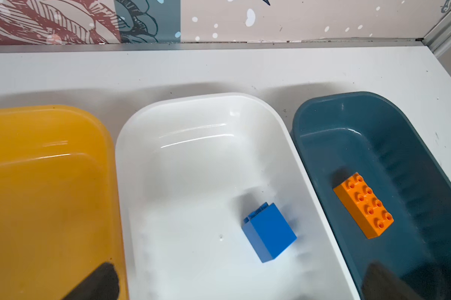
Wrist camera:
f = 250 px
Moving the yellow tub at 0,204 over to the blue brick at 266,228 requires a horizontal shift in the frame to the right.
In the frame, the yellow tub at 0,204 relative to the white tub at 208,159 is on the left.
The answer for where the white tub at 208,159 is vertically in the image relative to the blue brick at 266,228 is up.
